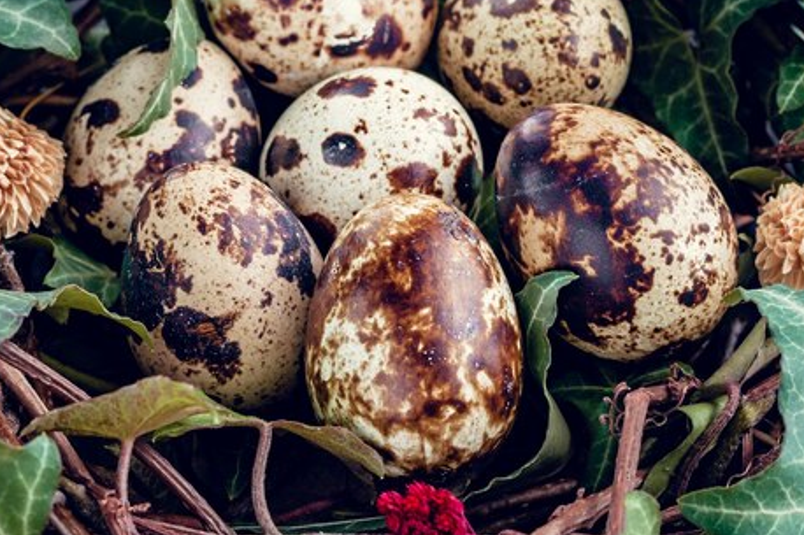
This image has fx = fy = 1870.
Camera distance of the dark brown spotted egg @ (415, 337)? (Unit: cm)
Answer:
22.2
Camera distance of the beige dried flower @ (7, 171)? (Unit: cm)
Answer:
24.5
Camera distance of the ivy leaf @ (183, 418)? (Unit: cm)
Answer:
21.9
